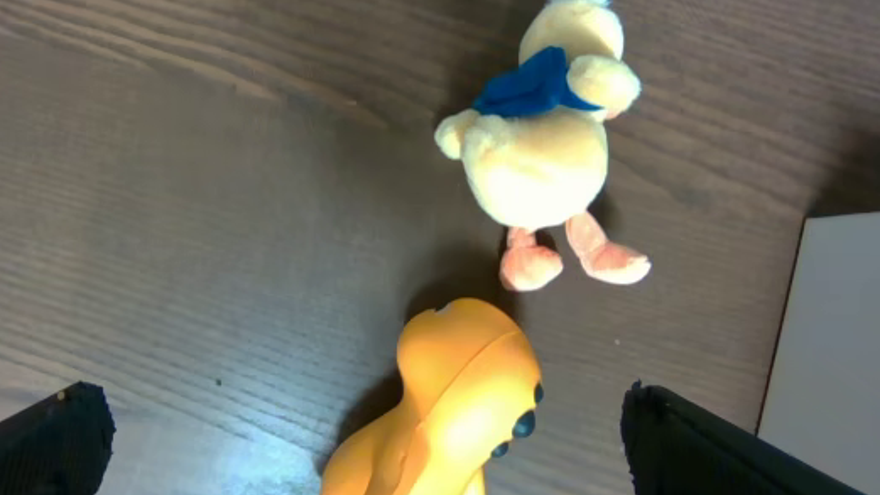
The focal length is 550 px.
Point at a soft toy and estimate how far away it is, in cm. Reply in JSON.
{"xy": [527, 142], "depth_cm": 24.1}
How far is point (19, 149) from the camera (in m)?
0.301
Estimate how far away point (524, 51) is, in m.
0.277
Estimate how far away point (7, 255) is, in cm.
29.7
